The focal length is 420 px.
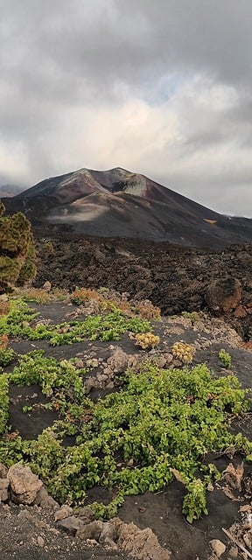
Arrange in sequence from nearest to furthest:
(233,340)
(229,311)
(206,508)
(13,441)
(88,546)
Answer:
(88,546), (206,508), (13,441), (233,340), (229,311)

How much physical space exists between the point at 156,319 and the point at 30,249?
27.9 feet

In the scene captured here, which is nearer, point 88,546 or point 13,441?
point 88,546

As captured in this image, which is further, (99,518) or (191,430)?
(191,430)

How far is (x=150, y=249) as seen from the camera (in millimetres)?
41719

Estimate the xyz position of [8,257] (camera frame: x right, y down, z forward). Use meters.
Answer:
(-4.36, -0.83, 15.63)

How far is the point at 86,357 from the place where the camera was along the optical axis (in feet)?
27.9

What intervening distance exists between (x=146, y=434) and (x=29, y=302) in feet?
31.8

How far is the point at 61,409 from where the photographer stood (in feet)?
22.7

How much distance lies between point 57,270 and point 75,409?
21.1 meters

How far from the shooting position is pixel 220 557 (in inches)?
174

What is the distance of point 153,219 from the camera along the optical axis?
7250 centimetres

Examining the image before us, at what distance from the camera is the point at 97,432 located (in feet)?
20.9

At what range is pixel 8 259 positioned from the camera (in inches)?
606

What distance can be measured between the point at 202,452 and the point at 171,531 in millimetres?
1260

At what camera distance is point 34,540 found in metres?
4.16

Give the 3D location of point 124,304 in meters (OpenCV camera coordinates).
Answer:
(-0.05, 0.90, 15.16)

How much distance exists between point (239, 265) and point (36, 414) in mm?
20880

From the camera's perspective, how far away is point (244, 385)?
7957 millimetres

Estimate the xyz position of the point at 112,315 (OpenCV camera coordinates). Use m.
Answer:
(-0.36, 0.94, 11.19)

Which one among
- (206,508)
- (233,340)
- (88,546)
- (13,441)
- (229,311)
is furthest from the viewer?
(229,311)

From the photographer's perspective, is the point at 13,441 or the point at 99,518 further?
the point at 13,441

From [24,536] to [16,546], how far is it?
163 mm
